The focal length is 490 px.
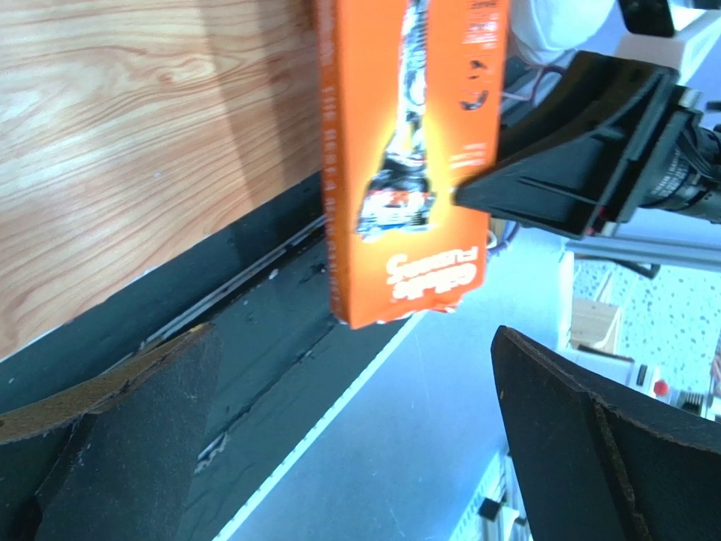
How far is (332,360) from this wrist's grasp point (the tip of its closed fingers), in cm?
19.2

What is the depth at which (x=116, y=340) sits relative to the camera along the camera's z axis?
22.4 cm

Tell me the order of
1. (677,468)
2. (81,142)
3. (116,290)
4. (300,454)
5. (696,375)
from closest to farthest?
(677,468), (81,142), (116,290), (300,454), (696,375)

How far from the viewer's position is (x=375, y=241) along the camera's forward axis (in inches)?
10.16

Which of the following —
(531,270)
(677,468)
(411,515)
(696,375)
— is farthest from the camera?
(696,375)

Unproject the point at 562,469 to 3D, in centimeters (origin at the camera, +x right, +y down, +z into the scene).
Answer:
(4.1, 4.0, 9.8)

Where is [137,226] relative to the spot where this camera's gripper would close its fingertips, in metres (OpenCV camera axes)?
(-0.096, -0.040, 0.063)

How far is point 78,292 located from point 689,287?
242.1 centimetres

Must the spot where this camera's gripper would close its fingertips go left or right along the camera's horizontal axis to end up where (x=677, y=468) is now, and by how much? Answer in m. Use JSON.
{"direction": "right", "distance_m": 0.043}

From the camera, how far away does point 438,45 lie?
0.760 ft

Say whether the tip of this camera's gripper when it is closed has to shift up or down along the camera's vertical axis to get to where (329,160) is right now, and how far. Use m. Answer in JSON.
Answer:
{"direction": "up", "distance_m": 0.074}

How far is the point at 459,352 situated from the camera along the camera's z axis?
0.516m

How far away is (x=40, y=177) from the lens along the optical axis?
17.8 cm

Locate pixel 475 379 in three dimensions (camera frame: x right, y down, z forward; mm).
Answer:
(133, 127, 568)

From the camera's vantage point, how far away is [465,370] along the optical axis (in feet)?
1.758

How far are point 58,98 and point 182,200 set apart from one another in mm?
65

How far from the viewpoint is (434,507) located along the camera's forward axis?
1.751 feet

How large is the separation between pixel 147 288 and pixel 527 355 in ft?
0.591

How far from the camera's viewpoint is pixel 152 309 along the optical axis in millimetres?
235

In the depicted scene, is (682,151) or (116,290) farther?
(682,151)

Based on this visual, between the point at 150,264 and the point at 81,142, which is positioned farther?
the point at 150,264

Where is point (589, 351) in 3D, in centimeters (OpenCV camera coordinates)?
(40.1, 14.2, 85.0)

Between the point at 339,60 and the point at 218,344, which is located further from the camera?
the point at 339,60

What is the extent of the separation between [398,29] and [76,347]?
0.199 meters

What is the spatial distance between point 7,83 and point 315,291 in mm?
190

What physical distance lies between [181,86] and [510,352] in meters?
0.181

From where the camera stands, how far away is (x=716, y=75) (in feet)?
1.989
